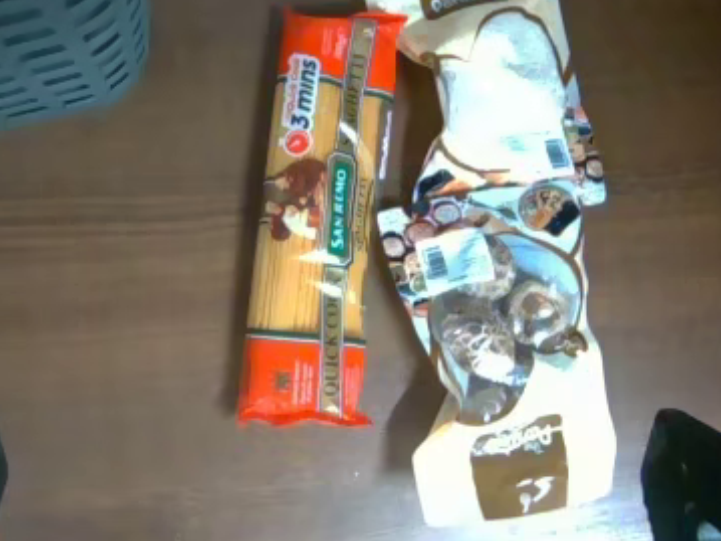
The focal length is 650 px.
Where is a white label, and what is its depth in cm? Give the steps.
Position in the image: (454, 254)
Edges: (422, 268), (488, 251)
Size in pixels = sqrt((488 - 422)^2 + (268 - 251)^2) = 68 px
Actual size: about 4.8 cm
Depth = focal length * actual size / size in pixels = 650 * 4.8 / 68 = 45.9 cm
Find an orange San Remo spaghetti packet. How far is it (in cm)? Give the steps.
Position in the image: (328, 129)
Edges: (303, 422), (339, 19)
Size in pixels = sqrt((339 - 303)^2 + (422 - 19)^2) = 405 px
Actual size: about 28.0 cm
Depth = focal length * actual size / size in pixels = 650 * 28.0 / 405 = 44.9 cm
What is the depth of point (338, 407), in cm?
42.3
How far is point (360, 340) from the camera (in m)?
0.446
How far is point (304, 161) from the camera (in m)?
0.452
